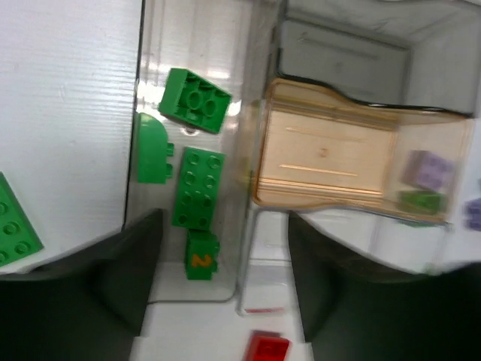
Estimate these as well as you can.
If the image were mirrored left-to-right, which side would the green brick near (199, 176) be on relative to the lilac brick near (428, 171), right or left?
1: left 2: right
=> 2
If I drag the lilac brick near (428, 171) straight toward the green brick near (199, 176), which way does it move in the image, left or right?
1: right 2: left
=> 2
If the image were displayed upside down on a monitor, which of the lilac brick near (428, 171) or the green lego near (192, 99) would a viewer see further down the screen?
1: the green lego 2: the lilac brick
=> 1
